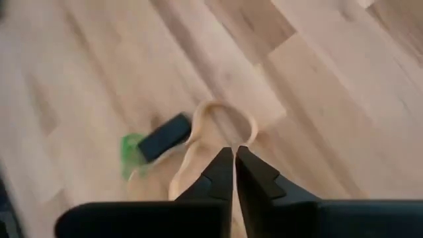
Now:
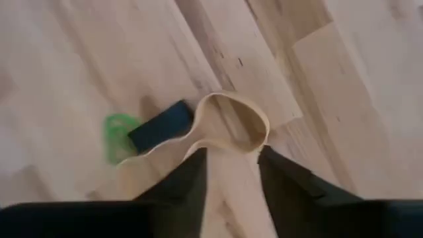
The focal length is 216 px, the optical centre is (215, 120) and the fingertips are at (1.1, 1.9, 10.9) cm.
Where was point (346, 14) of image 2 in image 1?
[306, 24]
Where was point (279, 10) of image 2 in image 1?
[252, 27]
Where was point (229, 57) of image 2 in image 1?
[217, 72]
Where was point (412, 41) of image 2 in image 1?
[367, 37]
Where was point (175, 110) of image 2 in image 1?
[176, 122]
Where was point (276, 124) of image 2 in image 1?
[264, 124]
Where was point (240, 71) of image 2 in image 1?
[227, 82]
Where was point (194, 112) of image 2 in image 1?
[191, 121]
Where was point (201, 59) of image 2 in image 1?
[196, 78]
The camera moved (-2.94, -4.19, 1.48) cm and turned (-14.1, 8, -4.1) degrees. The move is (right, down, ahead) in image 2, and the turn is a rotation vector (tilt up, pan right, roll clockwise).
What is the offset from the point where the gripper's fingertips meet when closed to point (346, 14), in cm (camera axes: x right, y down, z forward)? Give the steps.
Same point in image 1: (306, 24)
Lens distortion: small
Without the rotation = (306, 24) rotated by (14.1, -8, 4.1) degrees = (292, -34)
Shift in x = 292 - 346 = -54 px
Pixels from centre = 292 - 215 = 77 px
Depth = (focal length × move right - pixels from centre × move ahead) / shift = (216 × (-2.94) - 77 × 1.48) / (-54) = (-635.04 - 113.96) / (-54) = -749 / (-54) = 13.9 cm
Right of the camera = (x - centre x) × depth / focal length = (346 - 215) × 13.9 / 216 = 8.4 cm
Down from the camera = (y - centre y) × depth / focal length = (14 - 120) × 13.9 / 216 = -6.8 cm
From the fingertips = (right, down, depth) - fingertips = (8.4, -6.8, 13.9) - (1.1, 1.9, 10.9) = (7.3, -8.7, 3.0) cm
Between the fingers? no
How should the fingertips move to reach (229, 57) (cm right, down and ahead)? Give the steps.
Same point in image 1: (217, 72)
Lens distortion: small
Without the rotation = (217, 72) rotated by (14.1, -8, 4.1) degrees = (191, 10)
Shift in y = 10 - 57 = -47 px
Pixels from centre = 10 - 120 = -110 px
Depth = (focal length × move down - pixels from centre × move ahead) / shift = (216 × (-4.19) - (-110) × 1.48) / (-47) = (-905.04 - (-162.8)) / (-47) = -742.24 / (-47) = 15.8 cm
Right of the camera = (x - centre x) × depth / focal length = (229 - 215) × 15.8 / 216 = 1.0 cm
Down from the camera = (y - centre y) × depth / focal length = (57 - 120) × 15.8 / 216 = -4.6 cm
From the fingertips = (right, down, depth) - fingertips = (1.0, -4.6, 15.8) - (1.1, 1.9, 10.9) = (-0.1, -6.5, 4.9) cm
Between the fingers? no
